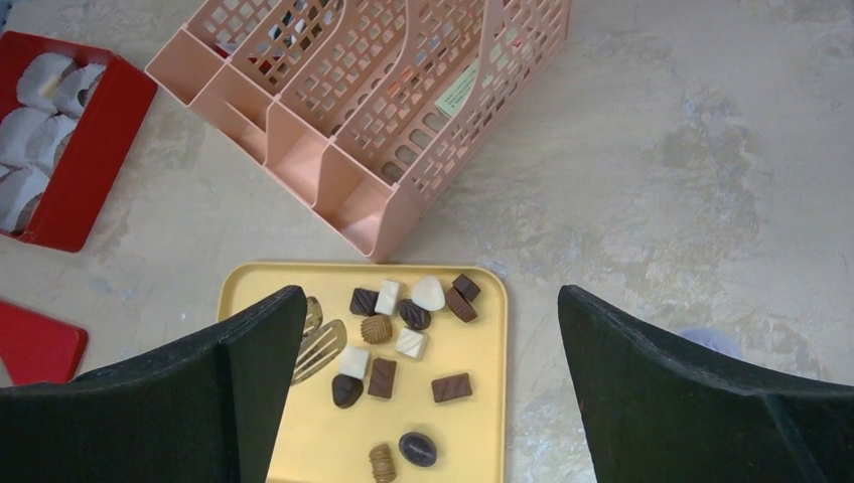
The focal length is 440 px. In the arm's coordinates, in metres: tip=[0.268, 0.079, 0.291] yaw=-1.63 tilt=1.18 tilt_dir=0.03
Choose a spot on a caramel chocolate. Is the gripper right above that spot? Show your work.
Caramel chocolate: at (460, 307)
Going straight down, the gripper lands at: (495, 344)
Offset right in the image ≈ -0.028 m
Offset up in the image ≈ 0.032 m
Image right, in the arm's axes = (cos(yaw), sin(yaw)) = (cos(-1.63), sin(-1.63)) = (-0.059, -0.998)
Image up, in the arm's axes = (-sin(yaw), cos(yaw)) = (0.998, -0.059)
Move = offset right × image right + offset up × image up = -0.028 × (-0.059, -0.998) + 0.032 × (0.998, -0.059) = (0.034, 0.026) m
New position = tip + move = (0.268, 0.079) + (0.034, 0.026) = (0.302, 0.105) m
Distance to move = √(0.034² + 0.026²) = 0.043 m
Lined up (within 0.02 m)? 0.043 ≥ 0.02, so no
